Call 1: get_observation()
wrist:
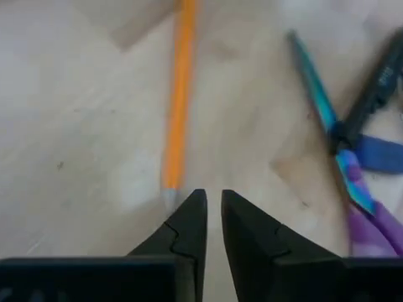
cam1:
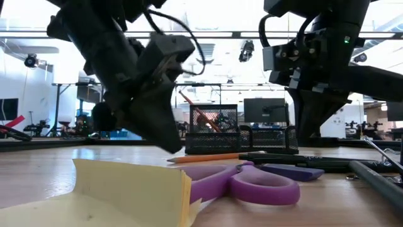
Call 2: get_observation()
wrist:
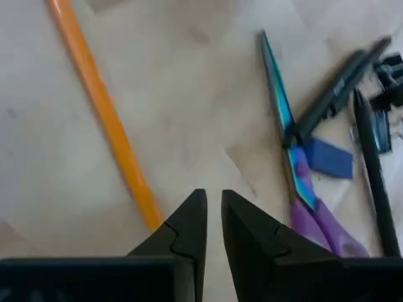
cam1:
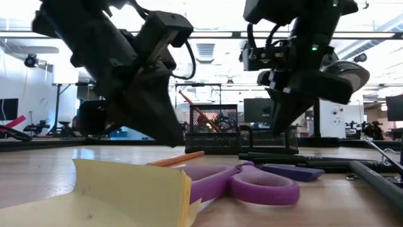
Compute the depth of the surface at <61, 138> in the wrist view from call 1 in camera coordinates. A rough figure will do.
11cm.
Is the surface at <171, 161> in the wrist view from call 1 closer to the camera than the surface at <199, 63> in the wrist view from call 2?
Yep.
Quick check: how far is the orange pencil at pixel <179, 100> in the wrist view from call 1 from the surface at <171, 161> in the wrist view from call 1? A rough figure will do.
3cm.
